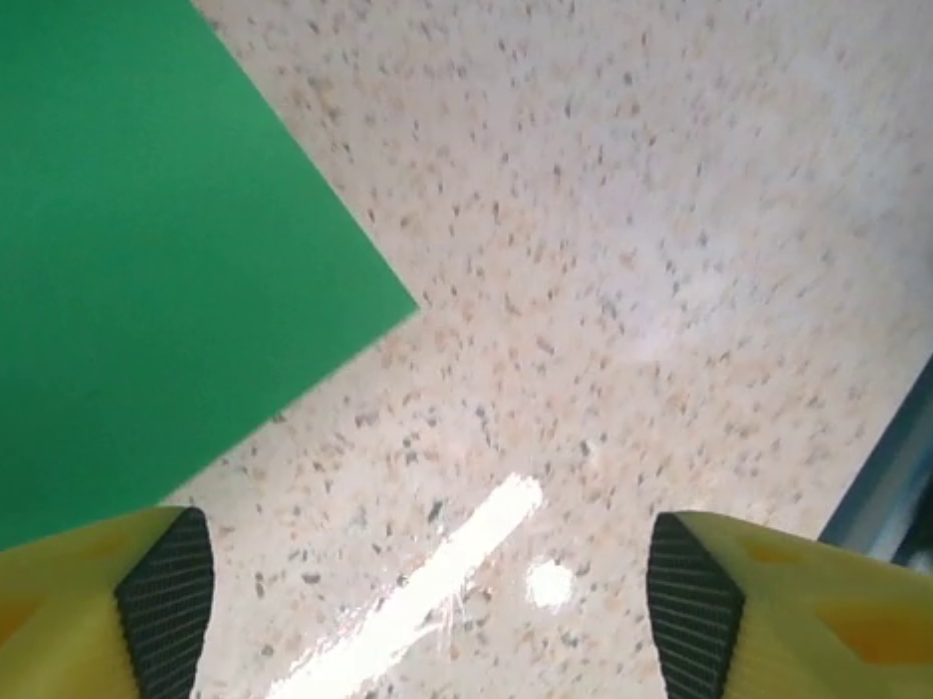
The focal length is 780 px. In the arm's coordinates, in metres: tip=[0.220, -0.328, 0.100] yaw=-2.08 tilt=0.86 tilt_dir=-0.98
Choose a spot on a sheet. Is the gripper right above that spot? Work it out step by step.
Sheet: pixel (40, 245)
Spot straight below the gripper: (243, 514)
Offset right in the image ≈ -0.047 m
Offset up in the image ≈ 0.055 m
Image right, in the arm's axes = (cos(yaw), sin(yaw)) = (cos(-2.08), sin(-2.08)) = (-0.487, -0.873)
Image up, in the arm's axes = (-sin(yaw), cos(yaw)) = (0.873, -0.487)
Move = offset right · image right + offset up · image up = -0.047 · (-0.487, -0.873) + 0.055 · (0.873, -0.487) = (0.071, 0.014) m
Goal = tip + move = (0.220, -0.328) + (0.071, 0.014) = (0.291, -0.314) m
Distance to move = √(0.071² + 0.014²) = 0.072 m
Lined up (within 0.02 m)? 0.072 ≥ 0.02, so no
